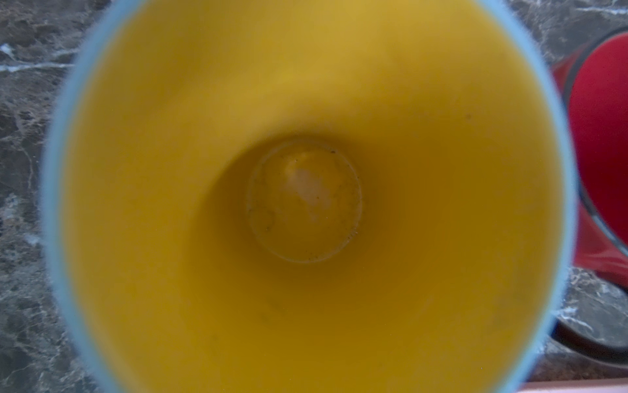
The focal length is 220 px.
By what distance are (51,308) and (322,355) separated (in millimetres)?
189

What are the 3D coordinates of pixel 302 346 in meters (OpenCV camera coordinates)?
(-0.002, 0.039, 0.061)

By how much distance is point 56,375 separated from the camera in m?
0.136

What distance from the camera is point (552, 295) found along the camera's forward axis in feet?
0.125

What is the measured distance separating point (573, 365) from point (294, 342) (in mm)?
236

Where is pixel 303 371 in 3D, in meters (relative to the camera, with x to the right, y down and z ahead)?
(-0.002, 0.040, 0.054)

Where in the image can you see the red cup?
(601,153)

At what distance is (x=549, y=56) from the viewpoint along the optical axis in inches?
7.69

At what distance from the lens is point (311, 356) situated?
0.191 feet

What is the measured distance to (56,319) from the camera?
140 millimetres

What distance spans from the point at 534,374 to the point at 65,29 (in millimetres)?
417

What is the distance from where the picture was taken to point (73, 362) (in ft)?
0.453

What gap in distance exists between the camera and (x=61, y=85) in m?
0.159

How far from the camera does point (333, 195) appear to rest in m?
0.137
